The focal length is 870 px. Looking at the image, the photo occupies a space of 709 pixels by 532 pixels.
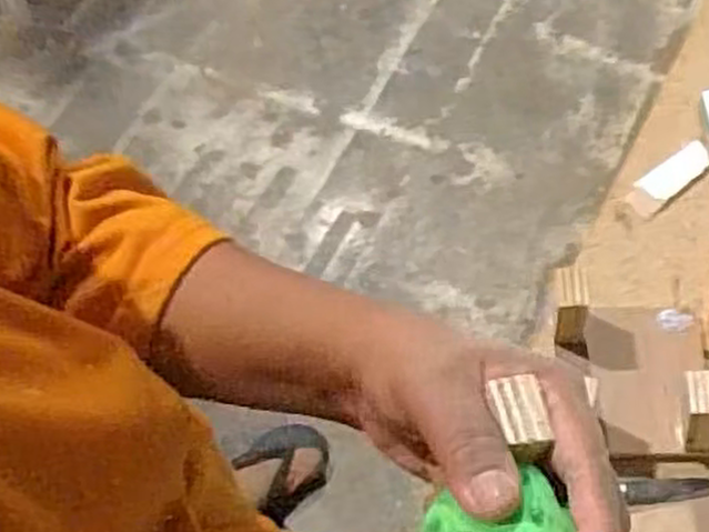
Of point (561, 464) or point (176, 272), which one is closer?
point (561, 464)

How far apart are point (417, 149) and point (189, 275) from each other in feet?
4.611

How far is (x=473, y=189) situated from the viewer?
5.565 feet

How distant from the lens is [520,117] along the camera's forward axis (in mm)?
1777

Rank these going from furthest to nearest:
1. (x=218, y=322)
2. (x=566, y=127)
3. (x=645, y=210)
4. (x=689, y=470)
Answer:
(x=566, y=127) > (x=645, y=210) > (x=689, y=470) > (x=218, y=322)

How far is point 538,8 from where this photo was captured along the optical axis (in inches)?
77.32

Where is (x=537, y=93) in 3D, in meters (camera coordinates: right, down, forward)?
(0.391, -0.368, 1.826)

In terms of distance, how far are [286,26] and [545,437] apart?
72.07 inches

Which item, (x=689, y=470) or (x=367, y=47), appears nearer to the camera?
(x=689, y=470)

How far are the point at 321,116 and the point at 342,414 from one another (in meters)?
1.506

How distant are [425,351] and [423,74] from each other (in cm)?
164.4

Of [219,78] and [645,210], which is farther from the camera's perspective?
[219,78]

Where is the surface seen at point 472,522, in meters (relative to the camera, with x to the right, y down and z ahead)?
(0.037, 0.081, 0.271)

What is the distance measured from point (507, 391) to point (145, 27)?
6.198ft

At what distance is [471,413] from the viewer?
29.1cm

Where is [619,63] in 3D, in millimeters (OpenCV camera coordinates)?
(570, -437, 1815)

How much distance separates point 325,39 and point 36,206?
1645 mm

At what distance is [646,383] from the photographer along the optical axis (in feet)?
1.780

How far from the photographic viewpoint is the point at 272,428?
4.814 ft

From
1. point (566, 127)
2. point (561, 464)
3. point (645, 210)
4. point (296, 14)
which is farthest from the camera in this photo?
point (296, 14)

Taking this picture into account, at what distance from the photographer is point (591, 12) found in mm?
1930

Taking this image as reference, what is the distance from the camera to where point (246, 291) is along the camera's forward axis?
0.393 meters

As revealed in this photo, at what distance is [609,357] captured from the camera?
0.557 meters
